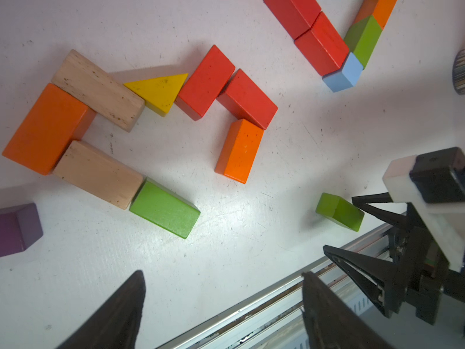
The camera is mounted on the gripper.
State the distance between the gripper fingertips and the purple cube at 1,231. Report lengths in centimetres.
16.6
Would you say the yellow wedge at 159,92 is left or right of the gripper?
left
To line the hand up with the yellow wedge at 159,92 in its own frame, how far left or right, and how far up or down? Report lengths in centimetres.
left 5.2 / up 6.9
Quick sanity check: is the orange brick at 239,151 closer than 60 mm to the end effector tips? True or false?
false
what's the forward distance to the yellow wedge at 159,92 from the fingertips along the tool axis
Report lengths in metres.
0.119
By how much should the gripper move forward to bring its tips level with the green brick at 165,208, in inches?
3.4
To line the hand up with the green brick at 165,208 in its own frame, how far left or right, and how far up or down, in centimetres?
left 5.1 / down 2.2
